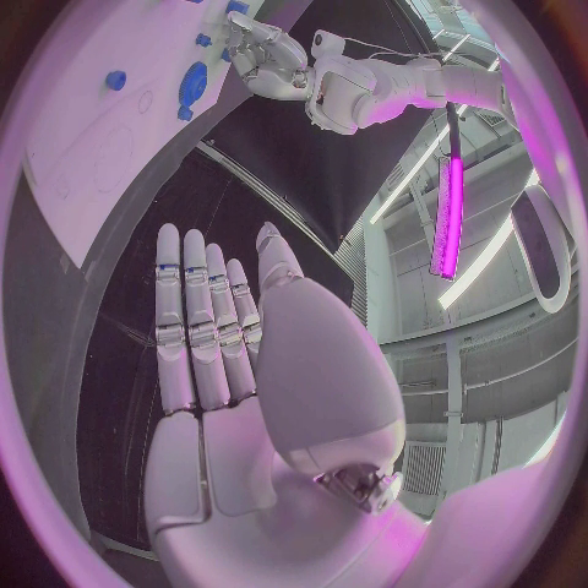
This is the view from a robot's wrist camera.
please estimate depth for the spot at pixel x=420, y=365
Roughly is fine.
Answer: Seen from the camera, the spot at pixel x=420, y=365 lies at a depth of 7 feet.
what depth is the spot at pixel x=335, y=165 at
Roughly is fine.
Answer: The depth at the spot at pixel x=335, y=165 is 4 feet.
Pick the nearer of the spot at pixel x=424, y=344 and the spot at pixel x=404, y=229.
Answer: The nearer to the camera, of the spot at pixel x=424, y=344 and the spot at pixel x=404, y=229, is the spot at pixel x=424, y=344.
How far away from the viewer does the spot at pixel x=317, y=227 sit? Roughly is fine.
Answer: The camera's distance to the spot at pixel x=317, y=227 comes out to 5 feet.
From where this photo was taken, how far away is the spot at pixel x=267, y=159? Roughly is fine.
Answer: Seen from the camera, the spot at pixel x=267, y=159 lies at a depth of 4 feet.
